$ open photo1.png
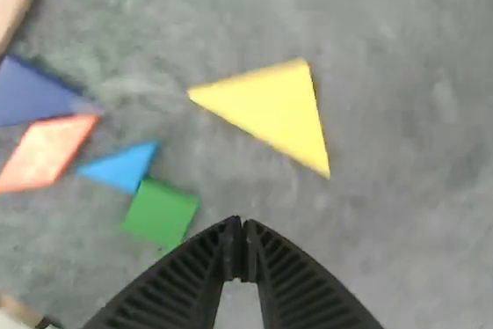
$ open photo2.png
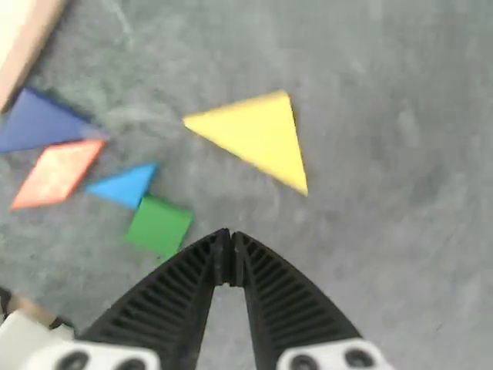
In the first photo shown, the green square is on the left.
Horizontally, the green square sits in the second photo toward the left.
